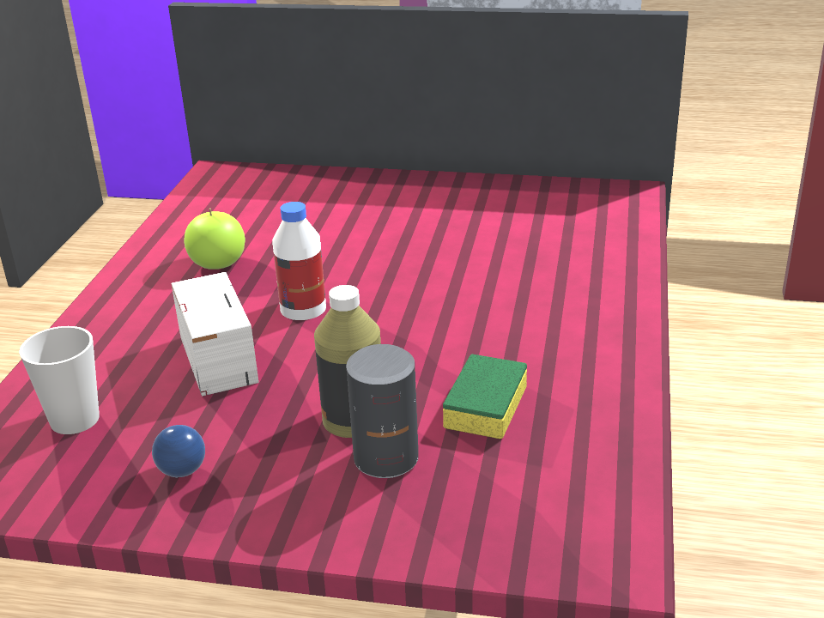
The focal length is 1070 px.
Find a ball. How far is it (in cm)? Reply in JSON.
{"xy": [178, 451], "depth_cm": 104.7}
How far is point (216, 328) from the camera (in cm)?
117.1
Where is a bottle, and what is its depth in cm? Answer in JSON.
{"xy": [299, 264], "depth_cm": 128.7}
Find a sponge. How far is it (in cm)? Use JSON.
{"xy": [485, 396], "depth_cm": 112.3}
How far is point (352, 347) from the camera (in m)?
1.067
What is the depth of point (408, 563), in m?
0.964
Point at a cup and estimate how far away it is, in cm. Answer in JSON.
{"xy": [63, 379], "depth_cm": 110.1}
